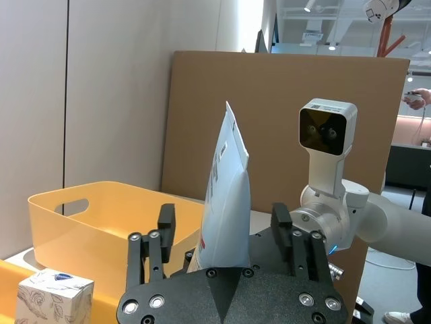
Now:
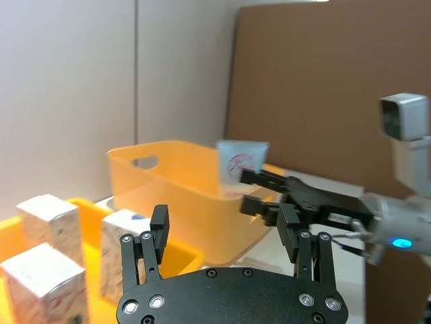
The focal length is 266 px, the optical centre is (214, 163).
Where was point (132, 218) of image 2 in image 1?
[56, 278]
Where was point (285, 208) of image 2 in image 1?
on the gripper
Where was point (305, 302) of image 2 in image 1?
on the gripper
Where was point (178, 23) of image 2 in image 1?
[112, 65]
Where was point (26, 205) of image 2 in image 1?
out of view
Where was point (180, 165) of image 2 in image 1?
[113, 207]
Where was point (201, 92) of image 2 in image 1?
[135, 131]
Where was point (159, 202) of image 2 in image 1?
[89, 252]
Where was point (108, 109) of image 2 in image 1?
[30, 150]
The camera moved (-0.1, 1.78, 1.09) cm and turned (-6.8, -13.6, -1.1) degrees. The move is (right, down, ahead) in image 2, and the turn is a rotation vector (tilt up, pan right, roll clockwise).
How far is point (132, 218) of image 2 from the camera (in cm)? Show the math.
Same point in image 1: (56, 278)
Lens distortion: small
Without the rotation = (56, 278) rotated by (6.8, 13.6, 1.1) degrees = (135, 231)
Parallax in y = 231 − 218 = 13 px
Pixels from centre = 231 − 163 = 68 px
Depth = (focal length × move down − pixels from centre × move ahead) / parallax = (266 × 1.78 − 68 × 1.09) / 13 = (473.48 − 74.12) / 13 = 399.36 / 13 = 30.7 cm
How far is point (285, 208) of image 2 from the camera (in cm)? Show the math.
Same point in image 1: it moves with the camera, so can't triangulate
Depth by eye ≈ 17.5 cm
